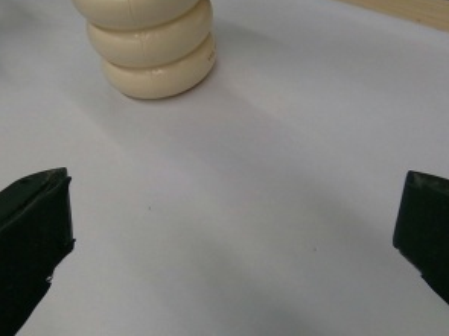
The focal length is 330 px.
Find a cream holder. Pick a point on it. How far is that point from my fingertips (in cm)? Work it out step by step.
Where the fingertips would meet: pixel (225, 172), depth ≈ 11.2 cm
Cream holder: pixel (146, 9), depth ≈ 21.8 cm
Forward = object depth - fingertip depth = 21.8 - 11.2 = 10.6 cm
Right of the fingertips ≈ -4.3 cm
Down from the fingertips ≈ -10.1 cm
Straight-line distance = √(forward² + right² + down²) = √(10.6² + (-4.3)² + (-10.1)²) = 15.3 cm
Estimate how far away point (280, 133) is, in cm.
24.1
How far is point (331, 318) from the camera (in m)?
0.161
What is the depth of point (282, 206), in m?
0.204
